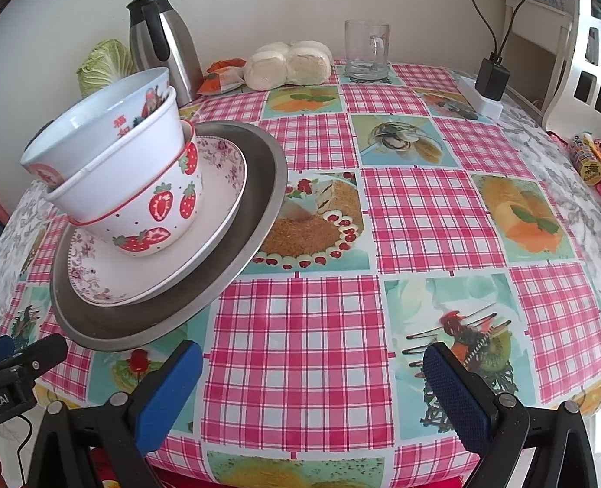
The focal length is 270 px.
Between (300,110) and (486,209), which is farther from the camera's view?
(300,110)

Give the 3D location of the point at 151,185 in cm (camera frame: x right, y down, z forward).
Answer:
(-8.5, -3.5, 13.3)

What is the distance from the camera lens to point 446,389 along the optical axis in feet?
0.24

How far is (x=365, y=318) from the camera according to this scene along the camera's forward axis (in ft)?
0.58

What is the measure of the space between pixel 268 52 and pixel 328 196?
1.045ft

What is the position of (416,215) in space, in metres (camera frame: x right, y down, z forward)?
(0.104, -0.027, 0.223)

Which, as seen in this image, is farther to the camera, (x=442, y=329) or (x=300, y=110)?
(x=300, y=110)

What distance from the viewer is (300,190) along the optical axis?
0.25 meters

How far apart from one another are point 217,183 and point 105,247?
12.2cm

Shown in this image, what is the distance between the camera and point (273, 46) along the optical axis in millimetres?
395

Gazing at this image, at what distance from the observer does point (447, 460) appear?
10.6 cm

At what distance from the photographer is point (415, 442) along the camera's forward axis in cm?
11.8

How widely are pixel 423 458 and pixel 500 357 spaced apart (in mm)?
92

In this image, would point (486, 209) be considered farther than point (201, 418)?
Yes

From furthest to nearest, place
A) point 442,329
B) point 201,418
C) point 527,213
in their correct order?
1. point 527,213
2. point 442,329
3. point 201,418

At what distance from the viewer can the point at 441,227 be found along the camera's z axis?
0.21 metres

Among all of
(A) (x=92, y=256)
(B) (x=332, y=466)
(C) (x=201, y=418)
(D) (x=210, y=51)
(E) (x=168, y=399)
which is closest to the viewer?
(E) (x=168, y=399)

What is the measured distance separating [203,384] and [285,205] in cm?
16.6

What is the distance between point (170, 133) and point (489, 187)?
301 millimetres

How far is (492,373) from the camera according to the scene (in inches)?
5.32

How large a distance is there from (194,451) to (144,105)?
0.697 ft

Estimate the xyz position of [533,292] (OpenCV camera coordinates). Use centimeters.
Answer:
(20.3, 3.8, 16.3)

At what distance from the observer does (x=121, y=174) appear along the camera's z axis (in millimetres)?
117
